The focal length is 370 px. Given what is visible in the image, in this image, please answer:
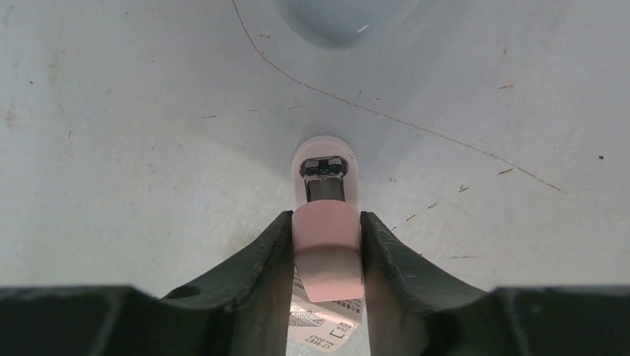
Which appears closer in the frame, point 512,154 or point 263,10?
point 263,10

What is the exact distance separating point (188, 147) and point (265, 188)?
37 mm

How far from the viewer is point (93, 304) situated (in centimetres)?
3.4

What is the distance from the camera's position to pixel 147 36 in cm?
13.9

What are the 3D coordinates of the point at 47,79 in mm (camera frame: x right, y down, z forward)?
(-103, -38, 147)

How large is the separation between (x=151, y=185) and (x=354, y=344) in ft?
0.445

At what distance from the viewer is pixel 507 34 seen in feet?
0.440

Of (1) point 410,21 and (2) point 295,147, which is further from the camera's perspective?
(2) point 295,147

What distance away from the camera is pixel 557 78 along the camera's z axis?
141 mm

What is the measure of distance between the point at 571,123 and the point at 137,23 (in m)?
0.174

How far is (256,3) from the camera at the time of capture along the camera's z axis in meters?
0.133

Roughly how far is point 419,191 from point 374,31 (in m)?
0.071

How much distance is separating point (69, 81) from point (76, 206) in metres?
0.057

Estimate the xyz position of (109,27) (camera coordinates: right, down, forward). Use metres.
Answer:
(-0.074, -0.055, 0.137)

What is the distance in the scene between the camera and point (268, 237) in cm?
11.3

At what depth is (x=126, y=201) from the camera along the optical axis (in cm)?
17.0

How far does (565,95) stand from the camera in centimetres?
14.3

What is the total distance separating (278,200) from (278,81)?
0.053 m

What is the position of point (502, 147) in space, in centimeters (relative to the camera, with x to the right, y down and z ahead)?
(7.9, -1.3, 15.4)

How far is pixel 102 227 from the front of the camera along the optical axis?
6.94 inches
